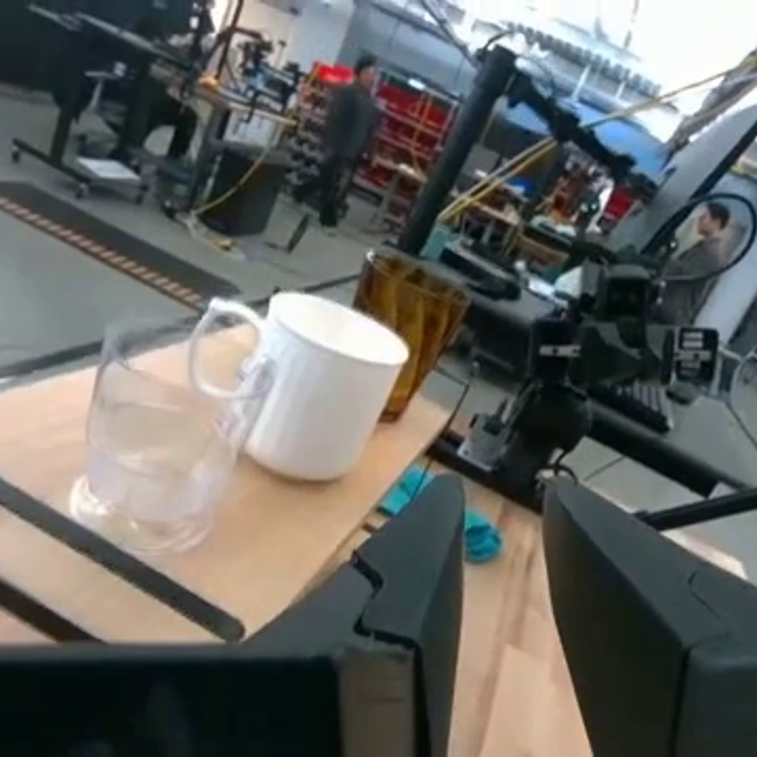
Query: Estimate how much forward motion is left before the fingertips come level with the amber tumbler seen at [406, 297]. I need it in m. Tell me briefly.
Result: 0.432 m more.
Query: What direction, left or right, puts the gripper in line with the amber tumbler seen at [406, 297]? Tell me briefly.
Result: For the amber tumbler seen at [406, 297], it's left.
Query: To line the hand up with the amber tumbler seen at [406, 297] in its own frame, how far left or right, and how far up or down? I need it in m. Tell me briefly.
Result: You'd move 0.041 m left and 0.063 m down.
